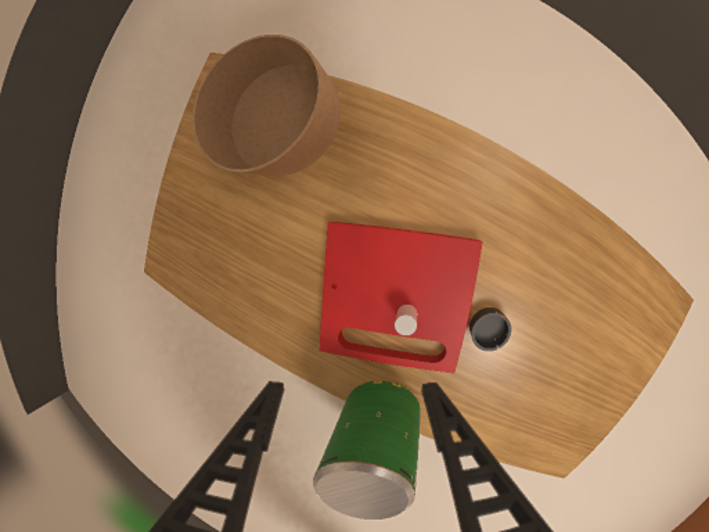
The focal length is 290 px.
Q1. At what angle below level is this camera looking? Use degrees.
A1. 73 deg.

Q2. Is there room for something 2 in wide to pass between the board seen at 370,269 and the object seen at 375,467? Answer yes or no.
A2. No.

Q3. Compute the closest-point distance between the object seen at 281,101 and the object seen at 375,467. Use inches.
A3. 8 in.

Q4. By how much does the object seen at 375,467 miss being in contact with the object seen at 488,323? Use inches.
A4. 3 in.

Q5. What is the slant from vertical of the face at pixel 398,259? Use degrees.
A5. 90 deg.

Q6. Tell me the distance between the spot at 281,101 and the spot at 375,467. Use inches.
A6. 11 in.

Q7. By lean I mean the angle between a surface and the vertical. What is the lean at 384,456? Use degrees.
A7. 0 deg.

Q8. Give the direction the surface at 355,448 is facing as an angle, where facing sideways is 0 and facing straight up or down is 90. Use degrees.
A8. 0 deg.

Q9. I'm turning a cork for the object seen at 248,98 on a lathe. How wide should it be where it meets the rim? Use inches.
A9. 4 in.

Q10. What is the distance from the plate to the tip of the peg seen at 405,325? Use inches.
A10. 1 in.

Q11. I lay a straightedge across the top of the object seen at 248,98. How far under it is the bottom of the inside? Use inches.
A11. 2 in.

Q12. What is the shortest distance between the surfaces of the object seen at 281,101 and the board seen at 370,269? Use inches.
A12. 2 in.

